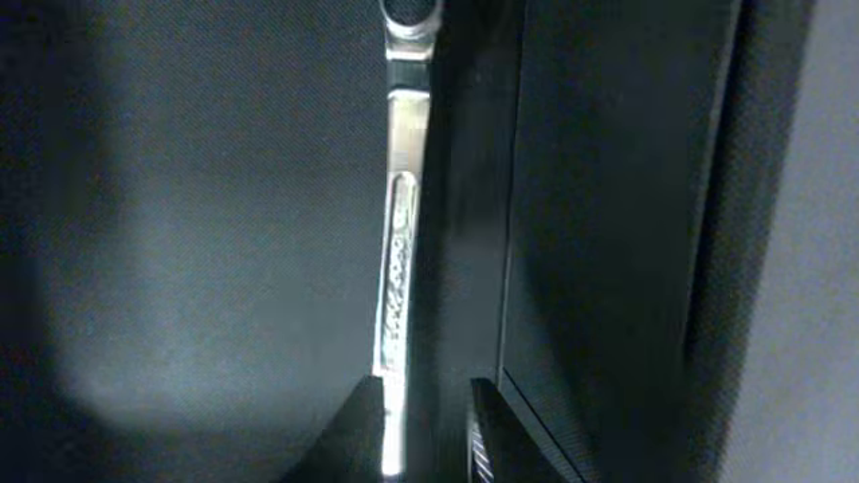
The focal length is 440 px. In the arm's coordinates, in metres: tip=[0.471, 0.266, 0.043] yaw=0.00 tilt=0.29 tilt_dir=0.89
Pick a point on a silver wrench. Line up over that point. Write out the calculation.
Silver wrench: at (407, 89)
Spot straight below the gripper: (402, 329)
Gap right in the image ~ 0.001 m
Gap up in the image ~ 0.069 m
Image right, in the arm's axes = (cos(yaw), sin(yaw)) = (cos(0.00), sin(0.00)) = (1.000, 0.000)
Image up, in the arm's axes = (-sin(yaw), cos(yaw)) = (0.000, 1.000)
Move = gap right * image right + gap up * image up = 0.001 * (1.000, 0.000) + 0.069 * (0.000, 1.000) = (0.001, 0.069) m
Target = tip + move = (0.471, 0.266) + (0.001, 0.069) = (0.472, 0.335) m
Distance to move = sqrt(0.001**2 + 0.069**2) = 0.069 m
Lined up before moving (within 0.02 m)? 0.069 >= 0.02, so no
